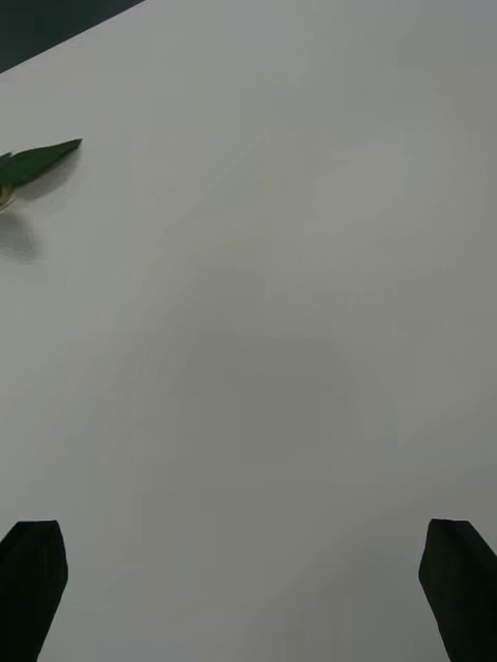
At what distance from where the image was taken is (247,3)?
1.297 feet

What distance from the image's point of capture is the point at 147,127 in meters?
0.35

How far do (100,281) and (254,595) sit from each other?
225mm

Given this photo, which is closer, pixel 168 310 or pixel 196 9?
pixel 168 310

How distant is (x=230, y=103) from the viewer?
0.35 metres

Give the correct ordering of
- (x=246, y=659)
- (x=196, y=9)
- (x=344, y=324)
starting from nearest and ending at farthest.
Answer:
(x=246, y=659) < (x=344, y=324) < (x=196, y=9)

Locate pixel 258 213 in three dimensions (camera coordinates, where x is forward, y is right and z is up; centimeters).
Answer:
(30.6, 0.9, 8.9)

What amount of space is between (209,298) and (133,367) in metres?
0.07

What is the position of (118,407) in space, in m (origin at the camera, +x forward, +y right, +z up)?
(0.262, -0.082, -0.049)

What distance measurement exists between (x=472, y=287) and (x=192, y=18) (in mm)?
367

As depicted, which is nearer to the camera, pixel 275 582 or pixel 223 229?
pixel 275 582

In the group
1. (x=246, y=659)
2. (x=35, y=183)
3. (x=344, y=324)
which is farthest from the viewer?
(x=35, y=183)

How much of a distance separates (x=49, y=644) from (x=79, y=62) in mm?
463

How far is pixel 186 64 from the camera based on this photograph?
1.218ft

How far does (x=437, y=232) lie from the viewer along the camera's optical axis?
288mm

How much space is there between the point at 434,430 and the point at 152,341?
7.34 inches

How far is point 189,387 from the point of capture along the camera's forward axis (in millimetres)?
263

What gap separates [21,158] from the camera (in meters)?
0.33

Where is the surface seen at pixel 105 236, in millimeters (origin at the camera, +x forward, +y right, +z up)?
(310, -108, 73)

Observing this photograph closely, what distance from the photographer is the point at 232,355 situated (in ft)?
0.88

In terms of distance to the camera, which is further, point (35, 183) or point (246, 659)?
point (35, 183)

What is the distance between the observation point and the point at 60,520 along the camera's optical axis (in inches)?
9.46

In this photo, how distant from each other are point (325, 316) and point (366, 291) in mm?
33
